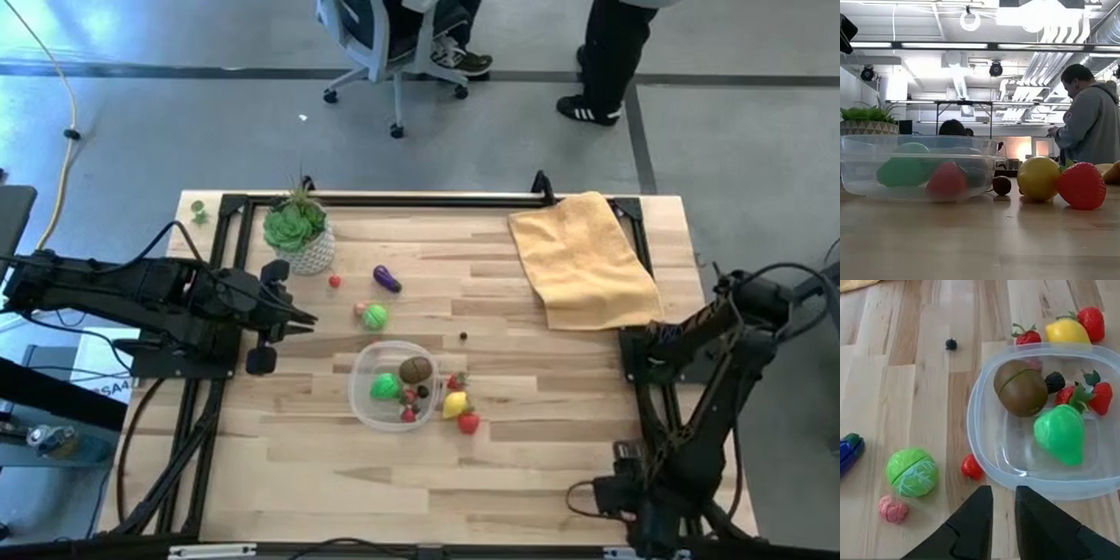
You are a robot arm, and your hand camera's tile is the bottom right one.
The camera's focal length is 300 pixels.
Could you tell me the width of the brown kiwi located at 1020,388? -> 0.054m.
